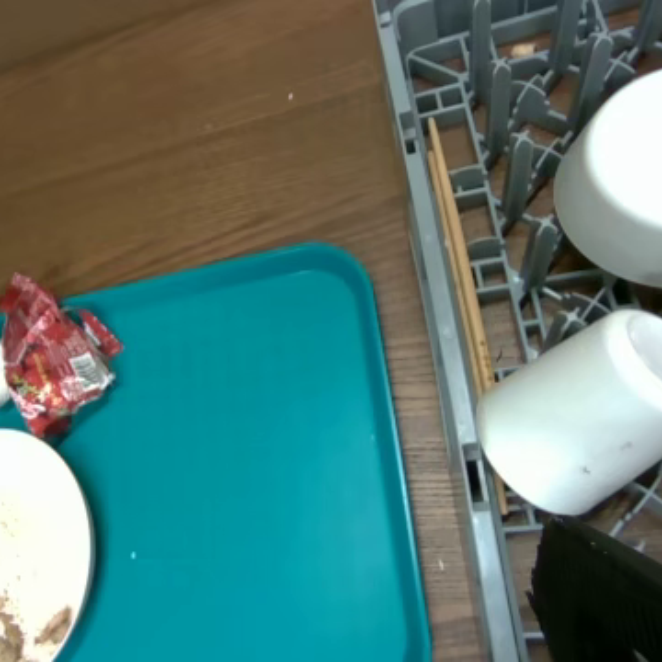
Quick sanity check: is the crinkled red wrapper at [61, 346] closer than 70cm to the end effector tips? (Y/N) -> Y
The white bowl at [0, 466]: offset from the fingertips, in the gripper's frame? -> left 19.4cm; down 21.5cm; forward 29.9cm
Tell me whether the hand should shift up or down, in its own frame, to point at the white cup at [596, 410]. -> down
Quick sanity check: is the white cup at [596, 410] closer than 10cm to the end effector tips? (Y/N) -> N
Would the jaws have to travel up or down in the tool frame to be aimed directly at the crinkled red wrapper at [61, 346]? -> down
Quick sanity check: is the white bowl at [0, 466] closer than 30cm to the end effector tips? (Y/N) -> N
